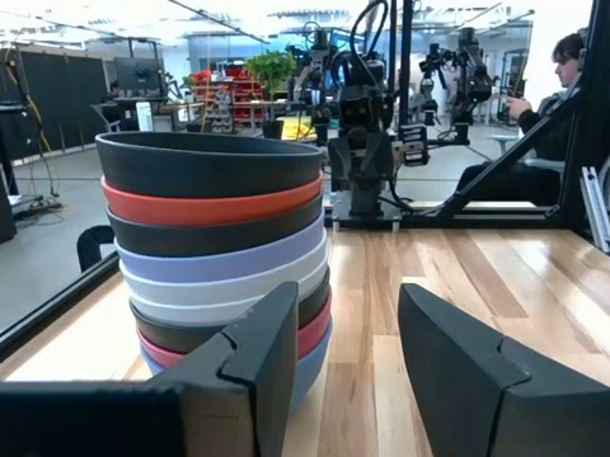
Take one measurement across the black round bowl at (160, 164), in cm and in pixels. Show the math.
Physical size ≈ 12.8 cm
Opposite edges: (102, 165), (320, 165)
Size in the image = 320 − 102 = 218 px
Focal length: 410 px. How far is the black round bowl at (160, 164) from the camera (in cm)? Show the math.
Depth = focal length × physical size ÷ size in the image = 410 × 12.8 ÷ 218 = 24.1 cm
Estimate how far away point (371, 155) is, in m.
0.690
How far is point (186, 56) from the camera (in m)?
5.126
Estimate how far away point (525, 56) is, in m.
4.401
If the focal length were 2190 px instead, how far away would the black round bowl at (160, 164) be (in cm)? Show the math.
Depth = focal length × physical size ÷ size in the image = 2190 × 12.8 ÷ 218 = 128.6 cm
